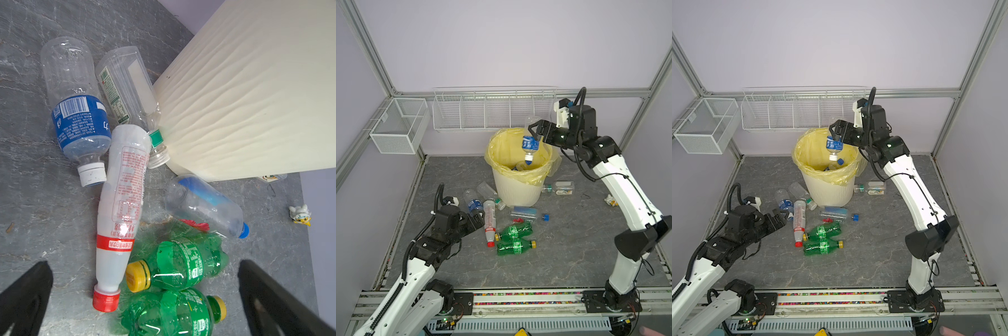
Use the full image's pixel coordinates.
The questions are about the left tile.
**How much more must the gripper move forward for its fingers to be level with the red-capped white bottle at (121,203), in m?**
0.117 m

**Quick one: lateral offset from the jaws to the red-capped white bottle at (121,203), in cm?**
2.0 cm to the left

